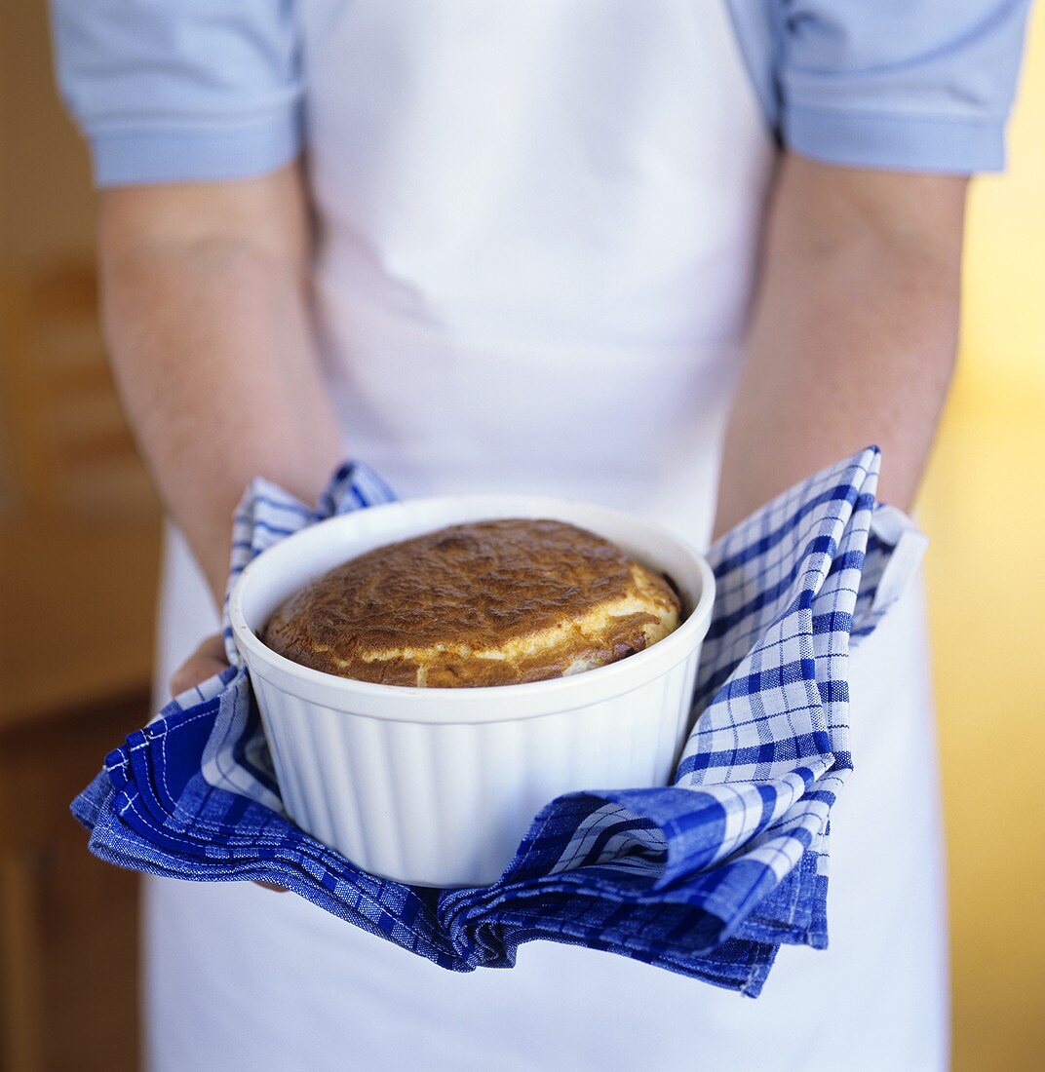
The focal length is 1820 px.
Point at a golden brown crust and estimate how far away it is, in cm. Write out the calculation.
Pixel: (478, 608)
Endpoints: (269, 624), (671, 592)
Size in pixels = sqrt((671 - 269)^2 + (624 - 592)^2) = 403 px
Physical size ≈ 16.3 cm
Depth = focal length * physical size / size in pixels = 1820 * 16.3 / 403 = 73.6 cm
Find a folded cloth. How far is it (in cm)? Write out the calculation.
Pixel: (581, 846)
Endpoints: (98, 853), (844, 717)
Size in pixels = sqrt((844 - 98)^2 + (853 - 717)^2) = 758 px
Physical size ≈ 30.0 cm
Depth = focal length * physical size / size in pixels = 1820 * 30.0 / 758 = 72.0 cm
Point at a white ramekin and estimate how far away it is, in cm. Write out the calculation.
Pixel: (461, 740)
Endpoints: (268, 740), (692, 675)
Size in pixels = sqrt((692 - 268)^2 + (740 - 675)^2) = 429 px
Physical size ≈ 17.0 cm
Depth = focal length * physical size / size in pixels = 1820 * 17.0 / 429 = 72.1 cm
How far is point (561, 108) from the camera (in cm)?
99.1
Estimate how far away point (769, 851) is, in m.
0.658
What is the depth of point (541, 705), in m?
0.689
